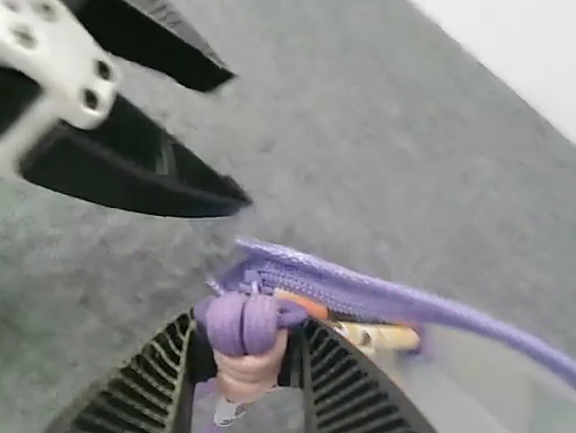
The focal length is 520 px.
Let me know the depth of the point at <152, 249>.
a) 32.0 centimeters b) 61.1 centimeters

a

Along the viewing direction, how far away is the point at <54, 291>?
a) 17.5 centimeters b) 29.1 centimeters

b

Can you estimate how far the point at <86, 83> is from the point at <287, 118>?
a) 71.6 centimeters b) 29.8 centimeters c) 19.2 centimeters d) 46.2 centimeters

b

